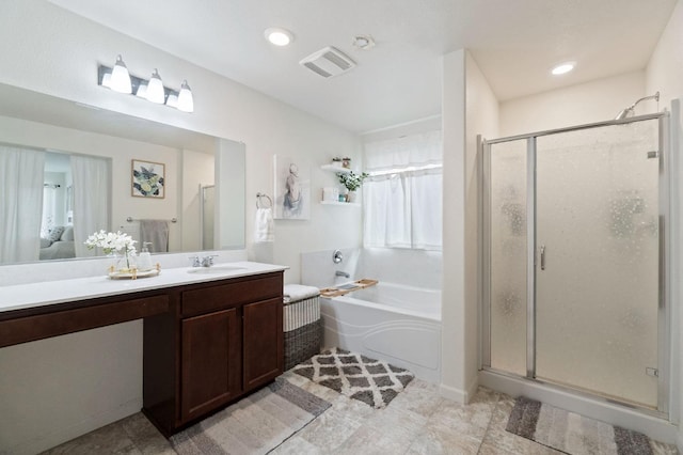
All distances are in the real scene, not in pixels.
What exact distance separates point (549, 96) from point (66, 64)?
3.65 metres

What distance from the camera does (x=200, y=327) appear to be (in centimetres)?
169

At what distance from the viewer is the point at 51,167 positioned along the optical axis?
160cm

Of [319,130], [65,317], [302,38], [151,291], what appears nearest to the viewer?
[65,317]

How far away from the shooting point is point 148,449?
155cm

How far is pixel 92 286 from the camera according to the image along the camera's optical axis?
143 centimetres

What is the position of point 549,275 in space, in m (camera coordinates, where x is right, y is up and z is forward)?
(1.49, -0.34, 2.04)

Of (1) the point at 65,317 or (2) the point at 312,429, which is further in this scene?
(2) the point at 312,429

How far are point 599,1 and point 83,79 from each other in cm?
296

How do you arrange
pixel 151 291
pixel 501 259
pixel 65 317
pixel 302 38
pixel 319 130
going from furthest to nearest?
1. pixel 319 130
2. pixel 501 259
3. pixel 302 38
4. pixel 151 291
5. pixel 65 317

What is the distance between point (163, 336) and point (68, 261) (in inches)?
27.2

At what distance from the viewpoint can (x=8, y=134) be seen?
149cm

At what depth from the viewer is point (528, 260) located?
2111 mm

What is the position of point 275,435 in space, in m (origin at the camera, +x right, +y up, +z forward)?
(-0.38, -1.21, 1.65)

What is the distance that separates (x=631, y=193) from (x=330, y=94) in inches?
93.9

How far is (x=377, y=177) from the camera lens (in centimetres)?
384

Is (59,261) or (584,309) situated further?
(584,309)

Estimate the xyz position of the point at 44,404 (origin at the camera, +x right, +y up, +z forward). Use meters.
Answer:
(-1.60, -0.95, 1.53)

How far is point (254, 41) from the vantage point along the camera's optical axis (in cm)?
191

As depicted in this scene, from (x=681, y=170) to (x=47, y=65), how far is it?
3527 millimetres

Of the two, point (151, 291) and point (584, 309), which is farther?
point (584, 309)

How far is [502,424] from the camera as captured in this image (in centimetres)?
176

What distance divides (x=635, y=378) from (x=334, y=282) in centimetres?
258
